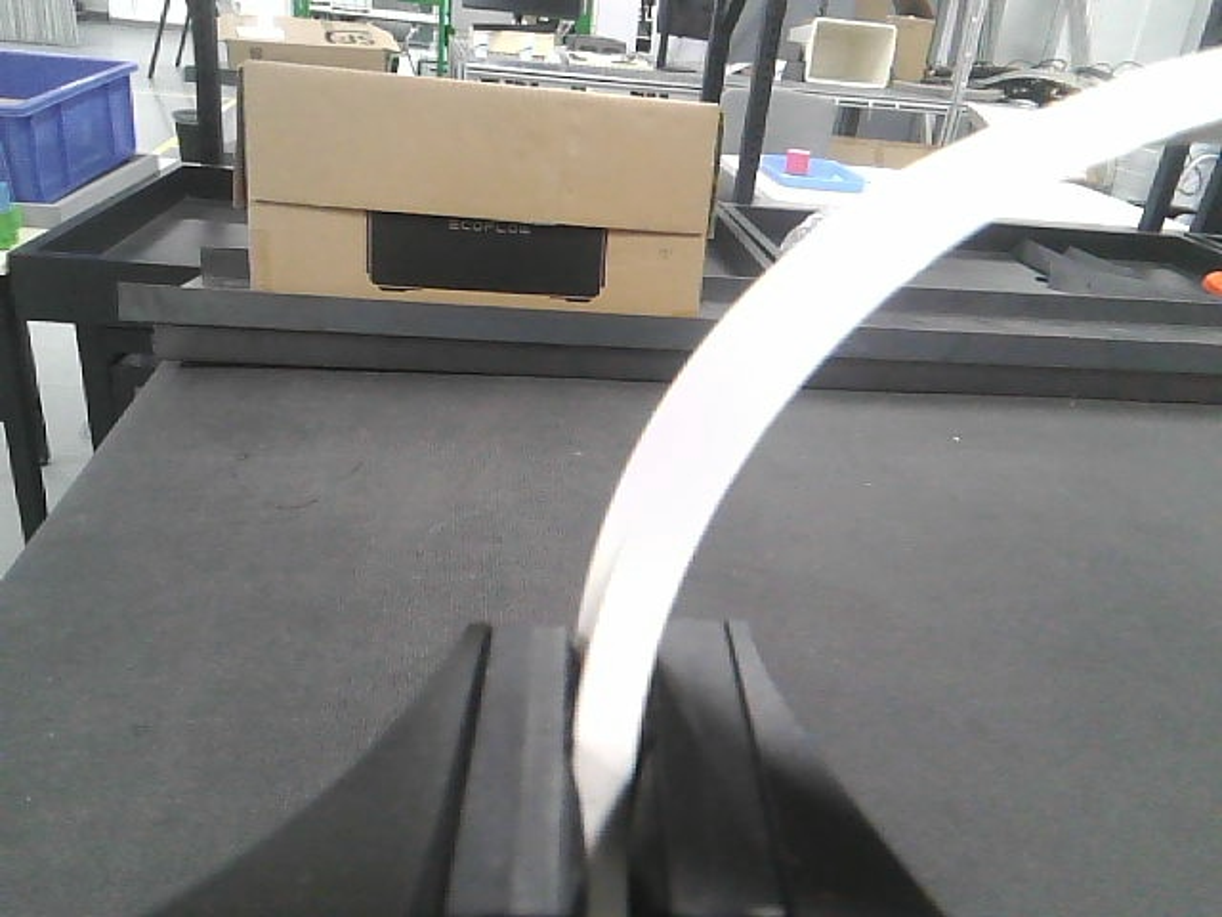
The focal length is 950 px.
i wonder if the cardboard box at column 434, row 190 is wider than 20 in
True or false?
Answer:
False.
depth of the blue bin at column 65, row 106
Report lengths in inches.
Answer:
Around 58.0 in.
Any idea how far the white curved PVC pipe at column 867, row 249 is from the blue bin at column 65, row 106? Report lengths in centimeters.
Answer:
Around 167.8 cm.
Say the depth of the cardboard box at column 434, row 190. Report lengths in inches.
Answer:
Around 38.0 in.
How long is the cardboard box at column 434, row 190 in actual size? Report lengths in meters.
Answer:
Around 0.468 m.
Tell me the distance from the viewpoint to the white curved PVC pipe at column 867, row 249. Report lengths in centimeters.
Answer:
Around 9.0 cm.
